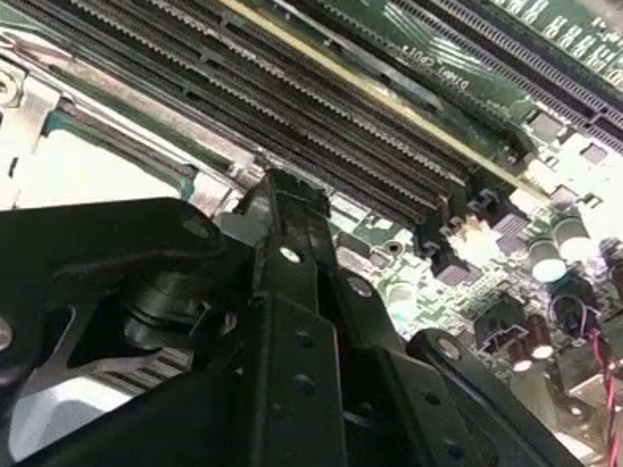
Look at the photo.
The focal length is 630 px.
(1) What's the z-distance of the point at (38, 118) from the camera?
Solution: 6.1 in.
(2) I need to know which of the point at (161, 188) and the point at (266, 432) is farther from the camera.
Solution: The point at (161, 188).
(3) For the point at (364, 0) and the point at (377, 156), which is farther from the camera?
Solution: The point at (377, 156).
(4) i need the depth for the point at (434, 404)
Solution: 3.7 in.
(5) Measure the point at (377, 156) to the point at (161, 188), straight line.
Solution: 2.3 in.
